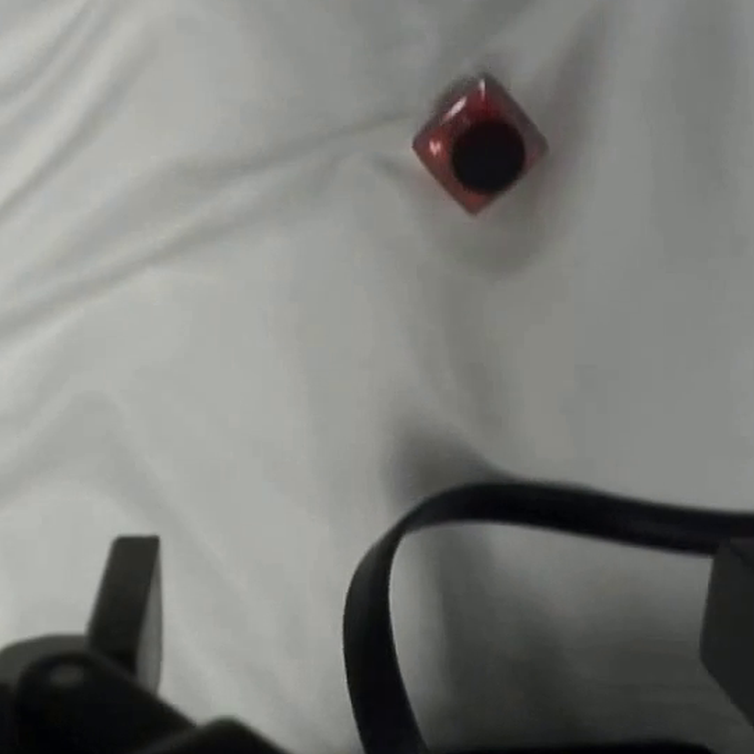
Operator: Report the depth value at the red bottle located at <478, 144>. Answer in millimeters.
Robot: I'd estimate 263 millimeters.
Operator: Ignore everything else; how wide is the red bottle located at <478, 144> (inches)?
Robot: I'd estimate 1.1 inches.
